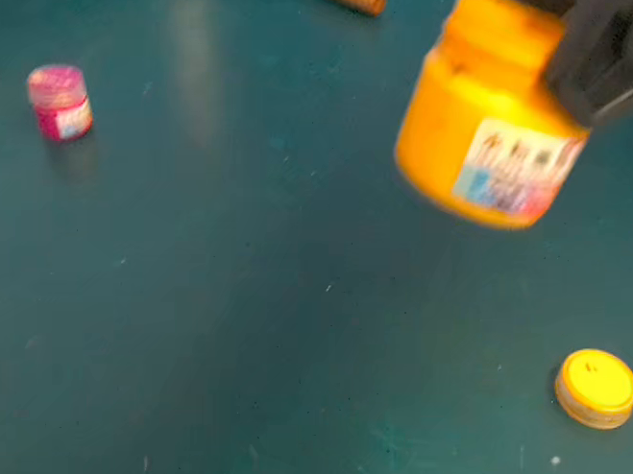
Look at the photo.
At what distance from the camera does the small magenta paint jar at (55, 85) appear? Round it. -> about 40 centimeters
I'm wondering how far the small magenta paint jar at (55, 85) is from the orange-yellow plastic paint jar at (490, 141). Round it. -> about 35 centimeters
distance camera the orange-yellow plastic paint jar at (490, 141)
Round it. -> about 12 centimeters
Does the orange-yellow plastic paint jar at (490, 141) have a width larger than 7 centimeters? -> no
